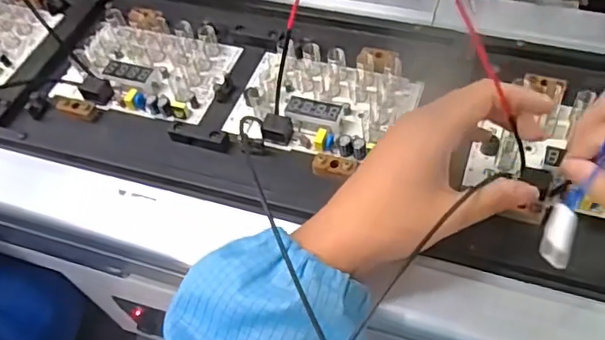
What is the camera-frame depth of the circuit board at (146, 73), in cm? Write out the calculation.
Edge pixels: (49, 95), (242, 50)
Physical span across the line of sight ≈ 16.2 cm
Apparent span = √((242 − 49)² + (95 − 50)²) = 198 px
Focal length ≈ 570 px
Depth = focal length × physical span ÷ apparent span = 570 × 16.2 ÷ 198 = 46.6 cm
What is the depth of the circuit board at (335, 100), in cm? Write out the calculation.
Edge pixels: (245, 85), (414, 108)
Physical span across the line of sight ≈ 12.8 cm
Apparent span = √((414 − 245)² + (108 − 85)²) = 171 px
Depth = focal length × physical span ÷ apparent span = 570 × 12.8 ÷ 171 = 42.7 cm
